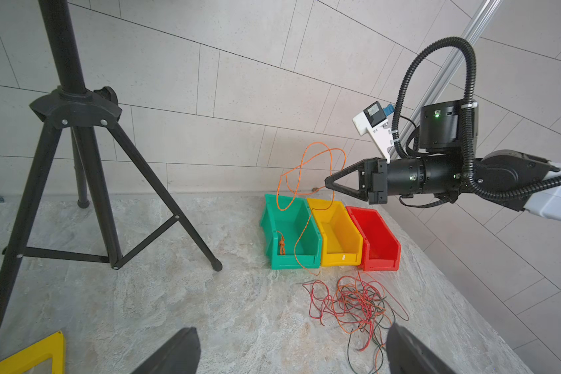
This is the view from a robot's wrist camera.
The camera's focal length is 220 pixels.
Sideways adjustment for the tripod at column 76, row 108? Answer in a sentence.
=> Seen from the wrist camera, the tripod at column 76, row 108 is offset from the fingertips by 21.8 cm left.
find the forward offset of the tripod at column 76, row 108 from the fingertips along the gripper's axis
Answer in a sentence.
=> The tripod at column 76, row 108 lies ahead of the gripper tips, along the gripper axis, by 17.9 cm.
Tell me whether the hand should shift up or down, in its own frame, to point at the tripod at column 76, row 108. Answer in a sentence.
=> For pointing at the tripod at column 76, row 108, the required vertical shift in the gripper frame is up.
